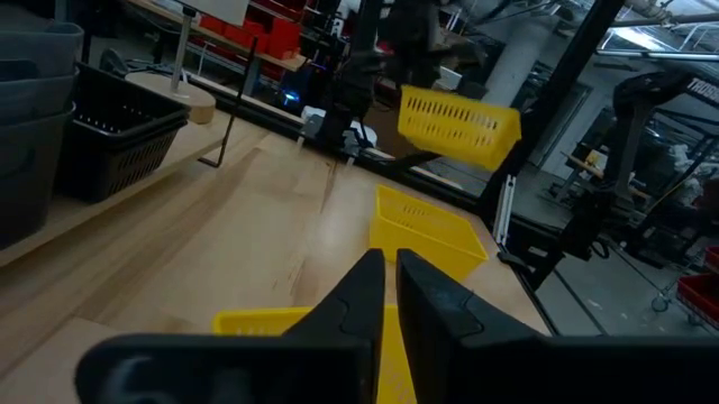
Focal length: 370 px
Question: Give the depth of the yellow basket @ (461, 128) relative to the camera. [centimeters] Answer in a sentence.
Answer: Seen from the camera, the yellow basket @ (461, 128) lies at a depth of 47.1 cm.

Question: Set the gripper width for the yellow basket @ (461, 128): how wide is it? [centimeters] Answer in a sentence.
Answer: The physical width of the yellow basket @ (461, 128) comes out to 7.7 cm.

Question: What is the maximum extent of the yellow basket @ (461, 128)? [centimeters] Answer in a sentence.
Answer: In the real world, the longest dimension of the yellow basket @ (461, 128) is about 15.3 cm.

